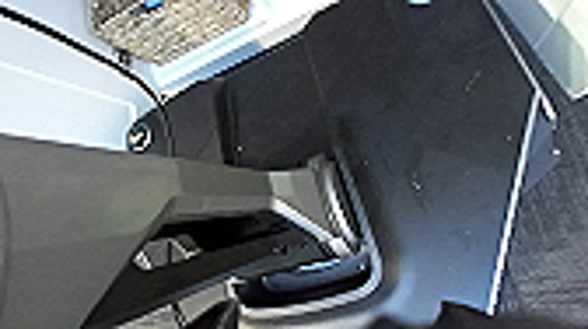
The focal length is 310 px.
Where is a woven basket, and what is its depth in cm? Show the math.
Position in the image: (159, 33)
Edges: (96, 31), (229, 31)
Span in the image = 229 - 96 = 133 px
Real span ≈ 29.3 cm
Distance = focal length · real span / span in the image = 310 · 29.3 / 133 = 68.3 cm
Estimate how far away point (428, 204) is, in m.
0.36
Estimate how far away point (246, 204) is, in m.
0.23
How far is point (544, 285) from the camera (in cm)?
54.6
